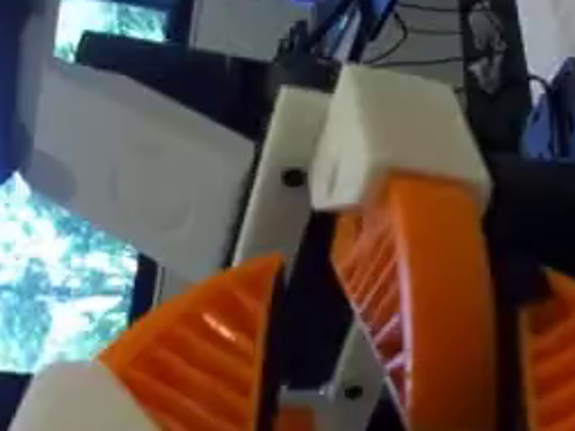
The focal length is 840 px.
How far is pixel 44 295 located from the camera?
319.4 centimetres

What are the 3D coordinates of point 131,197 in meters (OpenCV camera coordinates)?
(-0.053, -0.006, 0.294)

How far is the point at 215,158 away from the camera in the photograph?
0.275 metres

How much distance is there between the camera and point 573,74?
48.2 cm

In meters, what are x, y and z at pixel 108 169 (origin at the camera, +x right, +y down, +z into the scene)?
(-0.061, -0.016, 0.296)

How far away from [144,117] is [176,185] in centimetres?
2.6

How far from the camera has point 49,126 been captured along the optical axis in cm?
30.6

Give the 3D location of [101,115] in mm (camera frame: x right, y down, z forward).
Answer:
(-63, -34, 293)

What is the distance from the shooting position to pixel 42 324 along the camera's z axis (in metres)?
3.164

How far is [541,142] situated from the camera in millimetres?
522

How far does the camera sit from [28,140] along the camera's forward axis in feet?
1.027

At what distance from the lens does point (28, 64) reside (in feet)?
1.000

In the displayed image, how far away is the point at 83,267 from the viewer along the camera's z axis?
325.8cm
